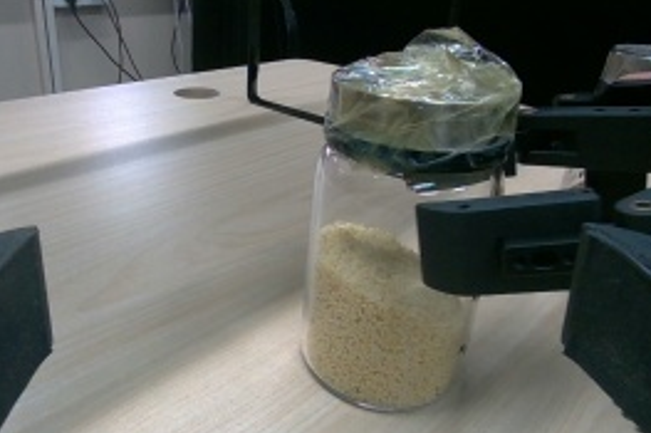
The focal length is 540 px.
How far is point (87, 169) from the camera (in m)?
0.368
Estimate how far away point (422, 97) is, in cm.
14.1
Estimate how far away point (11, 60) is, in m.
1.557
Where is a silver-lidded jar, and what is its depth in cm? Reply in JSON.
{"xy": [422, 115], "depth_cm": 14.1}
